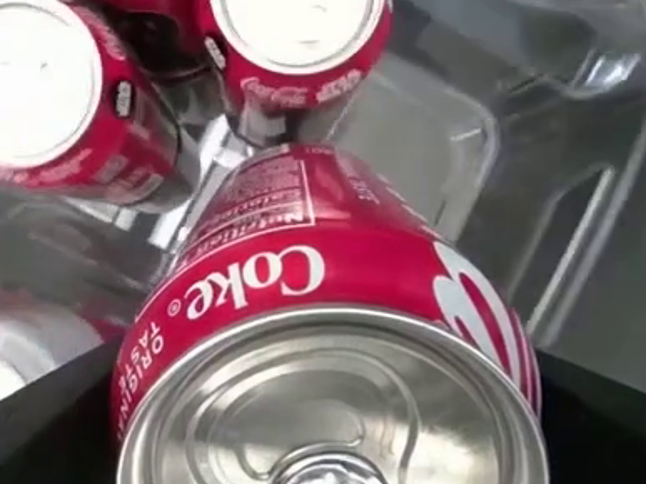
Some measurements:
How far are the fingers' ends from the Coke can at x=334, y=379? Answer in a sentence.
Measured at the fingertips, my distance to the Coke can at x=334, y=379 is 3.9 centimeters.

